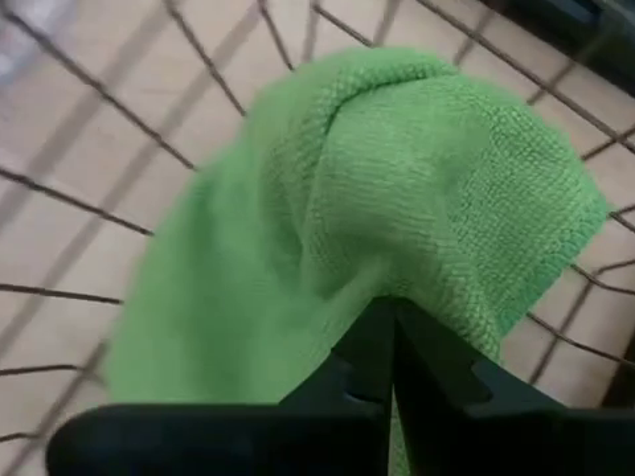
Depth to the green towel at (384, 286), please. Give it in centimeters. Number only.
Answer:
11
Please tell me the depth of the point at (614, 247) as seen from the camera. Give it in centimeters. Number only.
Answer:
17
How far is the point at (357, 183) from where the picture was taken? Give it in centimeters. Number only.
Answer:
10
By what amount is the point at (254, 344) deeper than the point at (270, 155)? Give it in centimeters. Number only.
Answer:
2
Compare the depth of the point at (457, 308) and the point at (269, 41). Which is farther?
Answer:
point at (269, 41)
